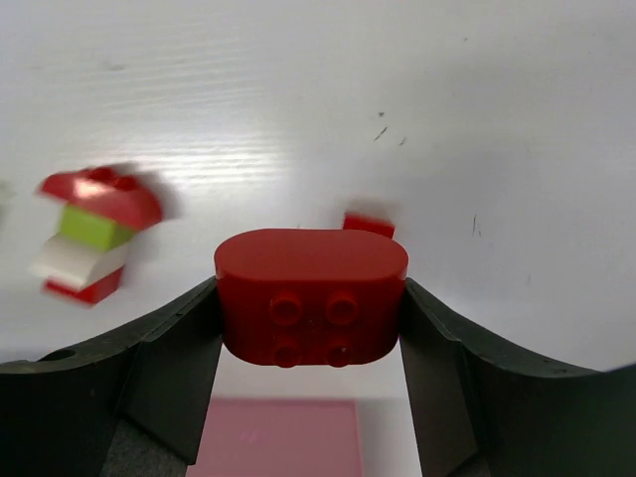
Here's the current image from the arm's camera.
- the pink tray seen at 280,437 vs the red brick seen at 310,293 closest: The red brick
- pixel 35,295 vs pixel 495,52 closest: Pixel 495,52
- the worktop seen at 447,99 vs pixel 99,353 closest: Pixel 99,353
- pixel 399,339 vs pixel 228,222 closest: Pixel 399,339
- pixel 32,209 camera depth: 10.2 in
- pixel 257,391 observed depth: 11.3 in
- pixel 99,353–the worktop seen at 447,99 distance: 9.0 in
